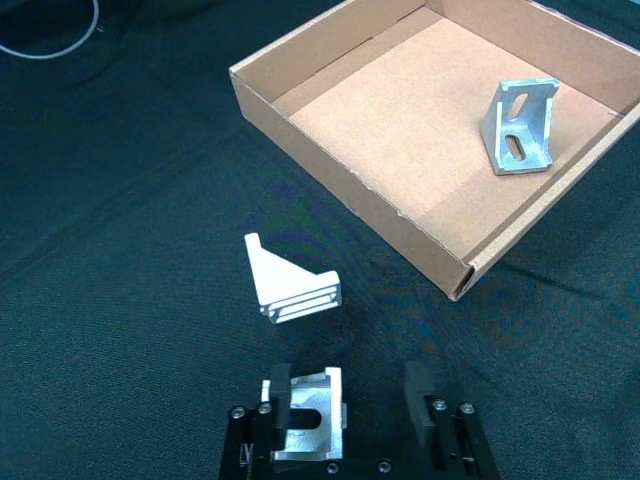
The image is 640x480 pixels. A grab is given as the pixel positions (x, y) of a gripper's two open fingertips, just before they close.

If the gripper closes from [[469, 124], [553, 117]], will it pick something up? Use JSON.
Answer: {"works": true}

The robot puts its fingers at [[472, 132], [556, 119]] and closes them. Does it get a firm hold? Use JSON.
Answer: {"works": true}

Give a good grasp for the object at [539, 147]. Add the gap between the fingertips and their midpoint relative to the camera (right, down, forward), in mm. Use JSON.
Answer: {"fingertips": [[452, 129], [575, 124]], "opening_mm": 80, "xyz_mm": [127, -74, 255]}

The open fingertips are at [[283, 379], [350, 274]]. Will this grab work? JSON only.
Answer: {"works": false, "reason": "slips"}

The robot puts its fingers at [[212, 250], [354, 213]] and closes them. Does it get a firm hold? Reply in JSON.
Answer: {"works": false, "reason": "blocked"}

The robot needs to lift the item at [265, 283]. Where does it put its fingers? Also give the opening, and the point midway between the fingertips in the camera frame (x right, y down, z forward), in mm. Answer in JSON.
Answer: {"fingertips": [[268, 231], [312, 337]], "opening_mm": 68, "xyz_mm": [-17, 22, 218]}

